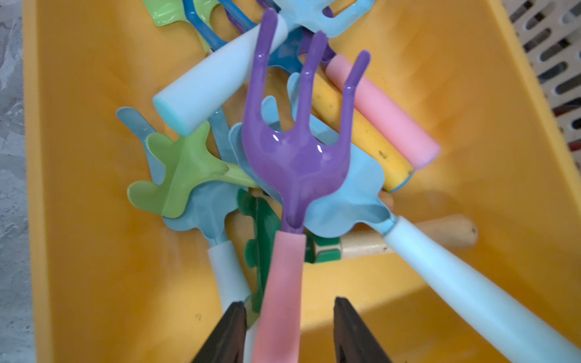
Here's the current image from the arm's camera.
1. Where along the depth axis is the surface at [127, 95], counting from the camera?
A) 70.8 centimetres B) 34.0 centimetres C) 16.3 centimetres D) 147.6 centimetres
C) 16.3 centimetres
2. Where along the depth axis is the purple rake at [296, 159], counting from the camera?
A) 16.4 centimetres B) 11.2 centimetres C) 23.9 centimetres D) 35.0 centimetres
B) 11.2 centimetres
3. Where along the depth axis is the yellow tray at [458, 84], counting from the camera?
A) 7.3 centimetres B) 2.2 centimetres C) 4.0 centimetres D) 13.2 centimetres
D) 13.2 centimetres
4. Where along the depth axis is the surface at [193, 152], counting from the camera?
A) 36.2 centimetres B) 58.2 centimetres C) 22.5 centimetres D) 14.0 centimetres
D) 14.0 centimetres
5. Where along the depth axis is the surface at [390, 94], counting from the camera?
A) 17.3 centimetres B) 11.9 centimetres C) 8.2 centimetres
A) 17.3 centimetres
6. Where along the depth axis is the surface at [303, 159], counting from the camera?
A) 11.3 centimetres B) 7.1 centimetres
A) 11.3 centimetres
